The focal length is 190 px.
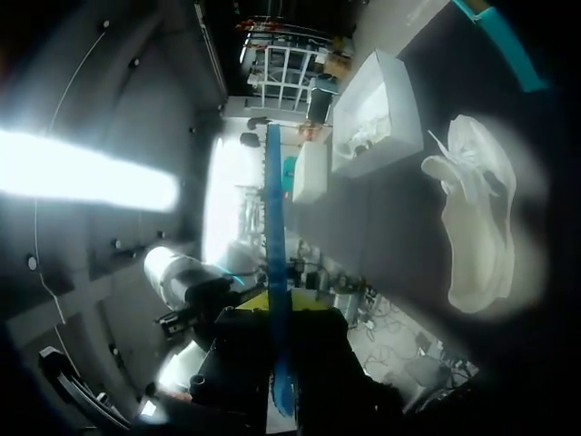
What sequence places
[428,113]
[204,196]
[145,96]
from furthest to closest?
[204,196], [145,96], [428,113]

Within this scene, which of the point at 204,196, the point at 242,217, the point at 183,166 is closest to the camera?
the point at 242,217

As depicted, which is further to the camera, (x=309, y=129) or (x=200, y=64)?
(x=309, y=129)

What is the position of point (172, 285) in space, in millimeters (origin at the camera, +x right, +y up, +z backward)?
(-159, -94, -226)

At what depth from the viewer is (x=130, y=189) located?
2.14 metres

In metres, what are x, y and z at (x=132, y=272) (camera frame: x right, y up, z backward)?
(-2.373, -0.821, -2.201)

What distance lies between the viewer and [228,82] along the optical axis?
3938 millimetres

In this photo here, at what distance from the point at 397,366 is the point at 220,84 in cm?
579.5

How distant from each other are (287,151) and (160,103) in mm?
3011

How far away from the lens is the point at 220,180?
435.0 centimetres

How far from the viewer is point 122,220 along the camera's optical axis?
212.1 centimetres

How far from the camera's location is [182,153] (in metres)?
3.64

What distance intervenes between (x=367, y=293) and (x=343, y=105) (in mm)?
1687

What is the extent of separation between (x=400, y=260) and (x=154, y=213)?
3.81 metres

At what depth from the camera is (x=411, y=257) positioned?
0.36 meters

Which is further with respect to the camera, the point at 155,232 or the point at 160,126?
the point at 155,232

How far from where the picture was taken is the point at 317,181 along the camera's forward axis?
3.503 ft

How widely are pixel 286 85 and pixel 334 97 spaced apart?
8.676 feet

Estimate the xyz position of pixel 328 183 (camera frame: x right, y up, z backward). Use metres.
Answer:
(0.243, 0.202, -1.041)

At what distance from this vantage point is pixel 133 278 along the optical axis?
88.56 inches

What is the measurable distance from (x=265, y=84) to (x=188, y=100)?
5.535 feet

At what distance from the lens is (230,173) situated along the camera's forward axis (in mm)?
4360

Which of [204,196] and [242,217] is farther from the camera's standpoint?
[204,196]
